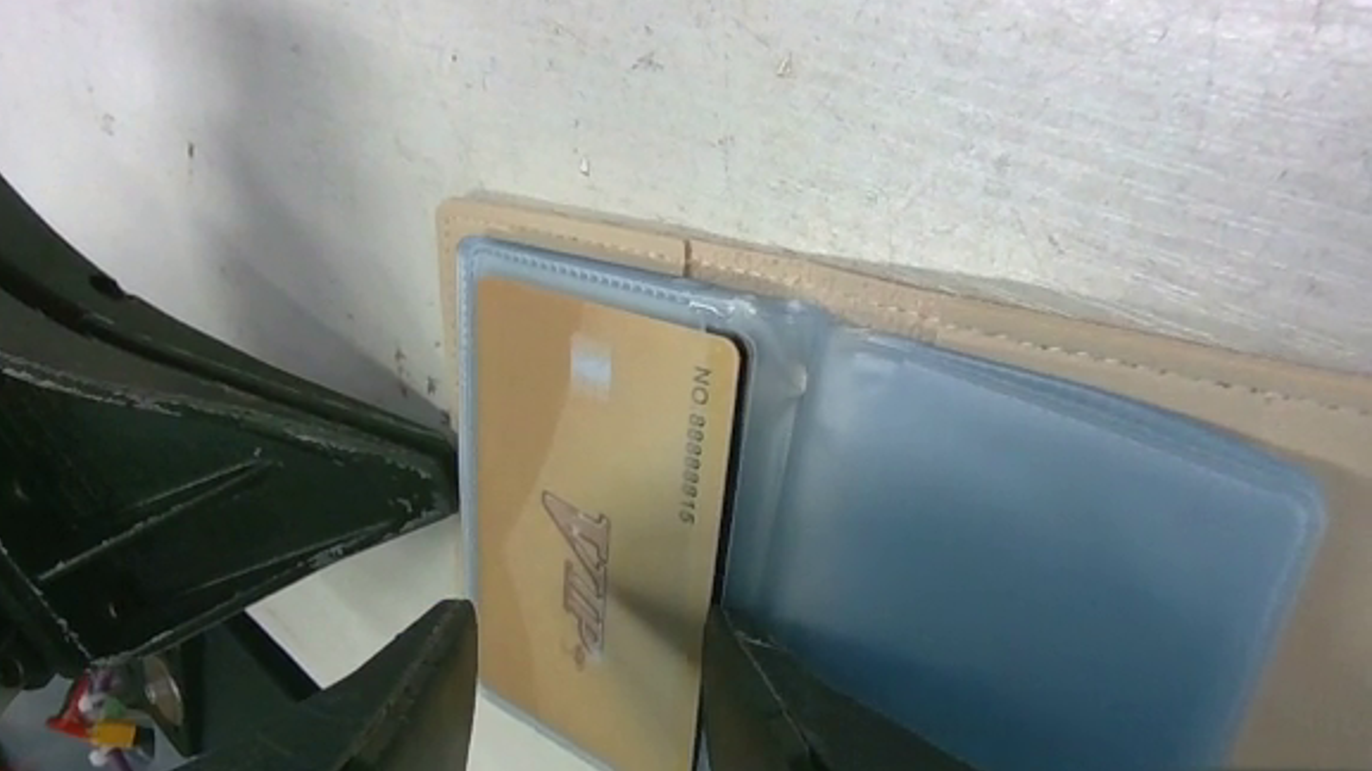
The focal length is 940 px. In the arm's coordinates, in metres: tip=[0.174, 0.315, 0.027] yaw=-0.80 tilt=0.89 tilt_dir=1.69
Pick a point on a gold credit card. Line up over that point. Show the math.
Gold credit card: pixel (600, 534)
Going straight down, the gripper lands at: (636, 600)
Offset right in the image ≈ -0.007 m
Offset up in the image ≈ 0.010 m
Image right, in the arm's axes = (cos(yaw), sin(yaw)) = (cos(-0.80), sin(-0.80)) = (0.697, -0.717)
Image up, in the arm's axes = (-sin(yaw), cos(yaw)) = (0.717, 0.697)
Move = offset right * image right + offset up * image up = -0.007 * (0.697, -0.717) + 0.010 * (0.717, 0.697) = (0.002, 0.012) m
New position = tip + move = (0.174, 0.315) + (0.002, 0.012) = (0.176, 0.327) m
Length of the move = sqrt(0.002^2 + 0.012^2) = 0.012 m
Lined up before moving (within 0.02 m)? 0.012 < 0.02, so yes
